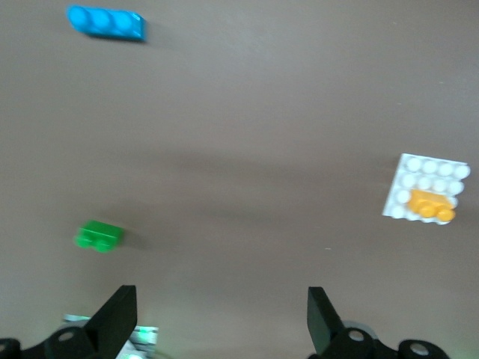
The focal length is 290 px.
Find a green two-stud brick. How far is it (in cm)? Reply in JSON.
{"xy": [99, 235], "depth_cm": 52.4}
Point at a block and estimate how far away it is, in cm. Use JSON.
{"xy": [432, 206], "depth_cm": 50.8}
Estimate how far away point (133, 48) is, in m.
0.470
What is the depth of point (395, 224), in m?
0.584
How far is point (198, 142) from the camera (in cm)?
52.1
